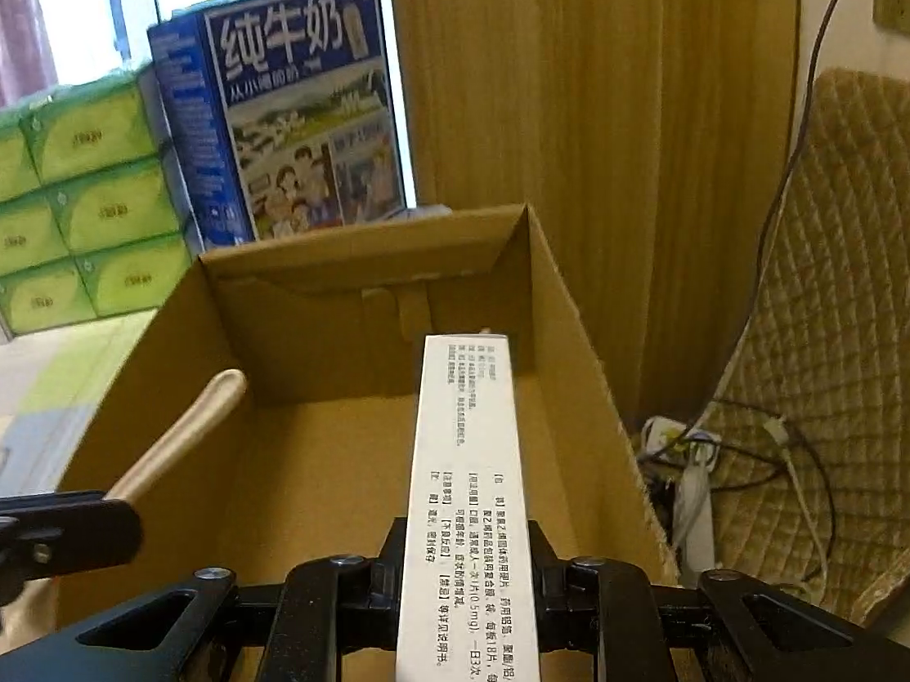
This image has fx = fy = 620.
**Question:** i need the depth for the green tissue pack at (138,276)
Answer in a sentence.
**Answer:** In camera coordinates, the green tissue pack at (138,276) has a depth of 54.8 centimetres.

